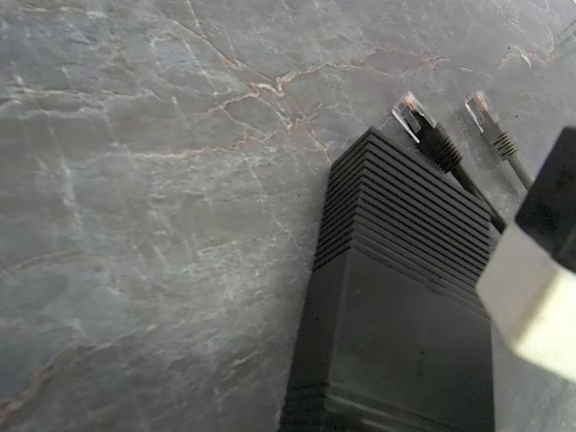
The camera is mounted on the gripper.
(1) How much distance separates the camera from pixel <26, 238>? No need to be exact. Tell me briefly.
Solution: It's 0.10m away.
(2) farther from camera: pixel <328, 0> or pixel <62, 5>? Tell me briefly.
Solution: Pixel <328, 0> is deeper.
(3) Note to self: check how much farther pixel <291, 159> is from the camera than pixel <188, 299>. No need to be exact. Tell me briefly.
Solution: Just about 0.04m.
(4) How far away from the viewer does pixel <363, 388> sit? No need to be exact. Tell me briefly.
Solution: Somewhere near 0.10m.
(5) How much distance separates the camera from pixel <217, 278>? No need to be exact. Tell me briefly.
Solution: I'd estimate 0.12m.
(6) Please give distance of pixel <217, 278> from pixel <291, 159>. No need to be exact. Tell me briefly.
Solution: About 0.06m.
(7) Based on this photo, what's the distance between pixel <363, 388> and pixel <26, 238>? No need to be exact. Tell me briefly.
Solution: roughly 0.09m
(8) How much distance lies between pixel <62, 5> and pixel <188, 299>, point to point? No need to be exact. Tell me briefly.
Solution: I'd say 0.10m.
